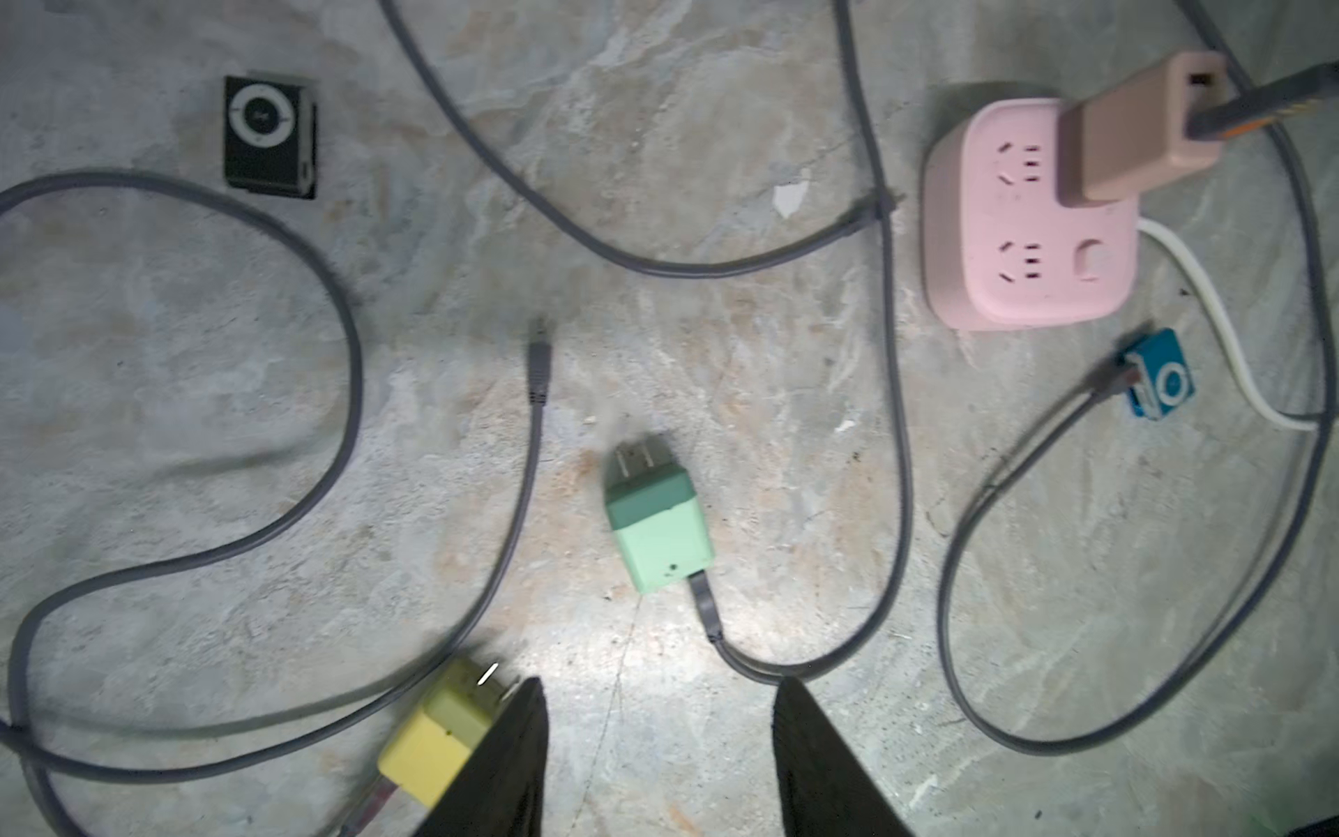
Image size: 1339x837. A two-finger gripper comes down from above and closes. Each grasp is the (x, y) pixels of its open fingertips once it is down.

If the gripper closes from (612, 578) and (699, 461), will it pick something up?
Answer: Yes

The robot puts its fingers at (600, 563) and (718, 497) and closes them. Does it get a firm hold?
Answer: Yes

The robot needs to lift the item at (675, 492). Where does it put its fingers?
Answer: [[595, 543], [716, 495]]

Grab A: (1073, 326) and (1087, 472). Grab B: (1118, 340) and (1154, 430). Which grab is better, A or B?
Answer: B

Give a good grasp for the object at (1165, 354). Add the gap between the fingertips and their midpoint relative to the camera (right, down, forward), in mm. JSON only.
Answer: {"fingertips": [[1122, 329], [1163, 432]], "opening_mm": 64, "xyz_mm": [278, -25, 269]}

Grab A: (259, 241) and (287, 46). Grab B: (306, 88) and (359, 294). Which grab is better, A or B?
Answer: A

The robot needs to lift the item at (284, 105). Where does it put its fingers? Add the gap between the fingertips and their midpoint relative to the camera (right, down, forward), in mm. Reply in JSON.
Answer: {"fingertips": [[211, 137], [342, 155]], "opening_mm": 51, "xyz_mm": [-162, -112, 199]}

